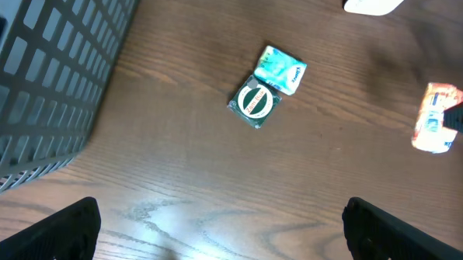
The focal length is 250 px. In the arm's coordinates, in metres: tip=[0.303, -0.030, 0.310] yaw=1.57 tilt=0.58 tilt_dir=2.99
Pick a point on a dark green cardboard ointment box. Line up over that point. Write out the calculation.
Dark green cardboard ointment box: at (252, 104)
Spot straight below the gripper: (198, 166)
Offset right in the picture ≈ 0.084 m
Offset up in the picture ≈ 0.099 m
Picture right, in the arm's axes = (cos(yaw), sin(yaw)) = (cos(1.57), sin(1.57)) = (0.001, 1.000)
Picture up, in the arm's axes = (-sin(yaw), cos(yaw)) = (-1.000, 0.001)
Move = offset right × picture right + offset up × picture up = 0.084 × (0.001, 1.000) + 0.099 × (-1.000, 0.001) = (-0.099, 0.084) m
Goal = tip + move = (0.303, -0.030) + (-0.099, 0.084) = (0.204, 0.054) m
Distance to move = √((-0.099)² + 0.084²) = 0.130 m
Lined up already (within 0.02 m)? 0.130 ≥ 0.02, so no
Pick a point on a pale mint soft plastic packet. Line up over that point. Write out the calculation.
Pale mint soft plastic packet: at (280, 70)
Spot straight below the gripper: (198, 166)
Offset right in the picture ≈ 0.127 m
Offset up in the picture ≈ 0.153 m
Picture right, in the arm's axes = (cos(yaw), sin(yaw)) = (cos(1.57), sin(1.57)) = (0.001, 1.000)
Picture up, in the arm's axes = (-sin(yaw), cos(yaw)) = (-1.000, 0.001)
Move = offset right × picture right + offset up × picture up = 0.127 × (0.001, 1.000) + 0.153 × (-1.000, 0.001) = (-0.153, 0.127) m
Goal = tip + move = (0.303, -0.030) + (-0.153, 0.127) = (0.150, 0.097) m
Distance to move = √((-0.153)² + 0.127²) = 0.199 m
Lined up already (within 0.02 m)? 0.199 ≥ 0.02, so no
